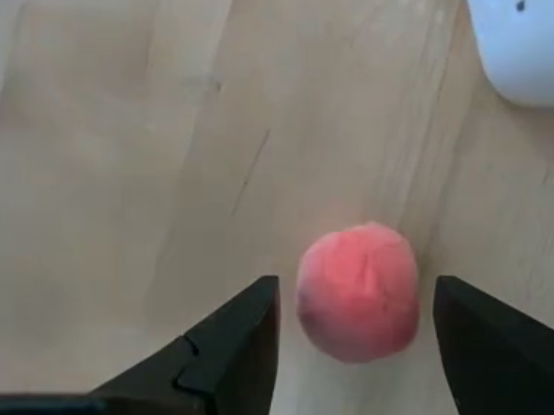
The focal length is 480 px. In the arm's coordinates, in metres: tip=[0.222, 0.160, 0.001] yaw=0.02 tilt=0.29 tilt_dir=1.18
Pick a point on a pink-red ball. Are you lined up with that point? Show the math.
Pink-red ball: at (356, 291)
Where the gripper would land: (366, 301)
Error right in the picture ≈ -0.003 m
Error up in the picture ≈ 0.002 m
Picture right, in the arm's axes = (cos(yaw), sin(yaw)) = (cos(0.02), sin(0.02)) = (1.000, 0.020)
Picture up, in the arm's axes = (-sin(yaw), cos(yaw)) = (-0.020, 1.000)
Move = error right * picture right + error up * picture up = -0.003 * (1.000, 0.020) + 0.002 * (-0.020, 1.000) = (-0.003, 0.002) m
Target = tip + move = (0.222, 0.160) + (-0.003, 0.002) = (0.219, 0.162) m
Length of the move = sqrt((-0.003)^2 + 0.002^2) = 0.004 m
Lined up (within 0.02 m)? 0.004 < 0.02, so yes
